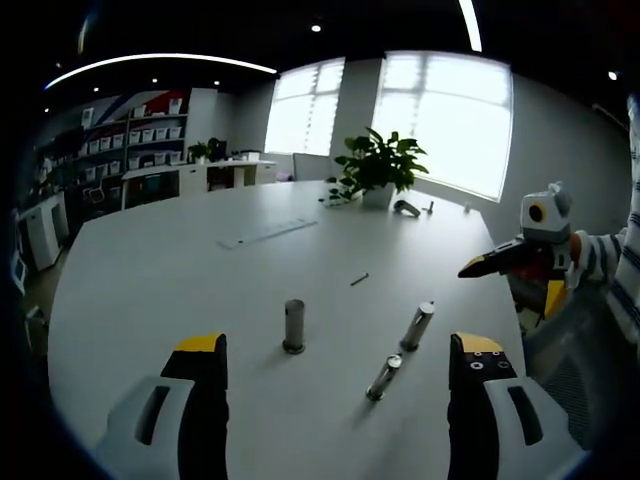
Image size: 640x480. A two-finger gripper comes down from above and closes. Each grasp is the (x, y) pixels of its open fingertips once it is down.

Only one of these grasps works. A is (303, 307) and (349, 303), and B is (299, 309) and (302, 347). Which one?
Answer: B

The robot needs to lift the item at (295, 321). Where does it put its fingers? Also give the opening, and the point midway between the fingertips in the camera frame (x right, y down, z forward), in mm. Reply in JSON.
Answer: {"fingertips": [[266, 326], [321, 326]], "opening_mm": 57, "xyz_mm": [-41, 84, 206]}

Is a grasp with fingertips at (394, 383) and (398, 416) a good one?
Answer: No

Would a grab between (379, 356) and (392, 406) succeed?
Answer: Yes

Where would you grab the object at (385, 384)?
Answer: [[381, 365], [389, 395]]

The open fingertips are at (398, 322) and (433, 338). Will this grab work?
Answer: Yes

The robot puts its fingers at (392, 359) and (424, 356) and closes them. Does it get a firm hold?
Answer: No

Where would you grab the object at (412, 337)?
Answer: [[401, 328], [432, 326]]

